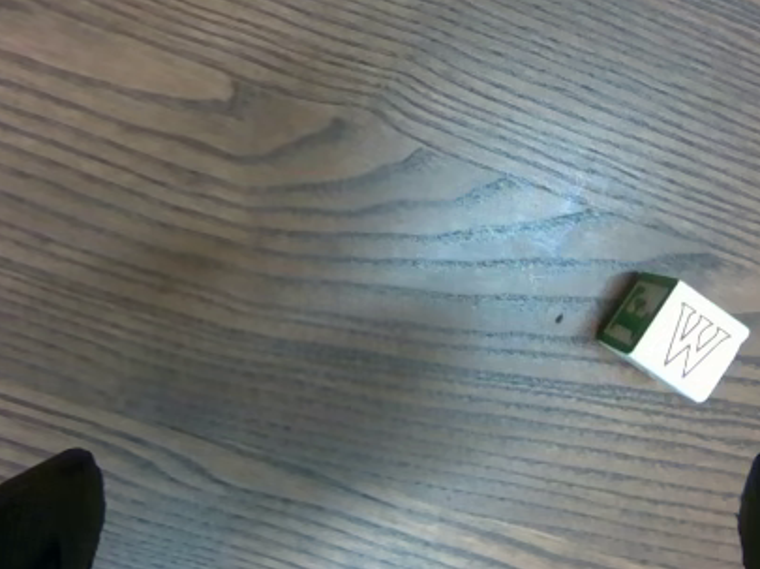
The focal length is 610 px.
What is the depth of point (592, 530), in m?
0.229
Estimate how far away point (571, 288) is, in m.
0.222
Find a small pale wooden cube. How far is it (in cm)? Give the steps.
Location: (676, 335)
Edge pixels: (625, 301), (726, 369)
Span in pixels = √((726 − 625)² + (369 − 301)²) = 122 px
Real span ≈ 3.8 cm
Distance from the camera = focal length × real span / span in pixels = 610 × 3.8 / 122 = 19.0 cm
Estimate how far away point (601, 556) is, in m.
0.230
